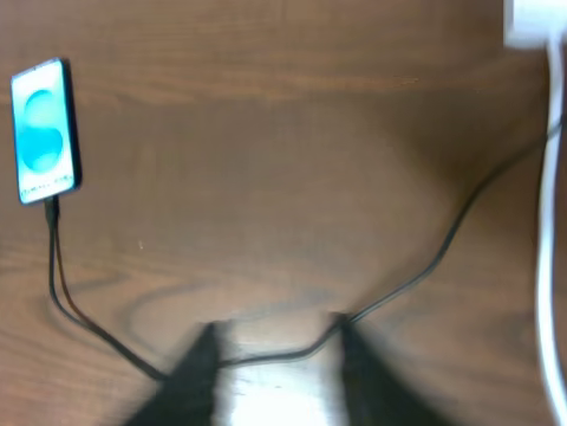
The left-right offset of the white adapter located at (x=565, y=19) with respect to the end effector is 22.9 cm to the right.
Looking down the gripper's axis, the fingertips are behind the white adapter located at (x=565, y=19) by 25.8 cm.
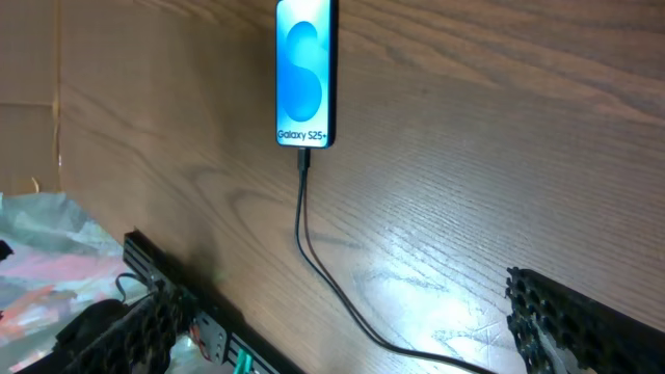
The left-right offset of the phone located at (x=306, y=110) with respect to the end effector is 2.7 cm to the left.
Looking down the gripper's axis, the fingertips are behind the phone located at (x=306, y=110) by 28.6 cm.
